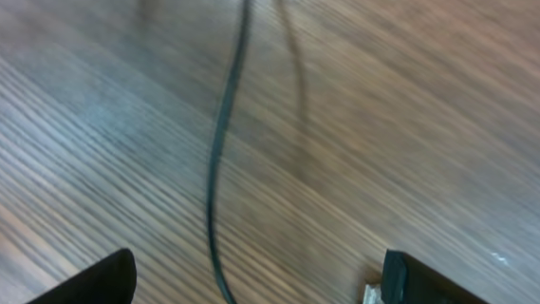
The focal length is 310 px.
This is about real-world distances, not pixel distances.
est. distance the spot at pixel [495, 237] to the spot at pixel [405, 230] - 3.7 cm
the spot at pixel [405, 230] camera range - 14.5 cm
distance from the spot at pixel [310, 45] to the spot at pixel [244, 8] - 3.5 cm
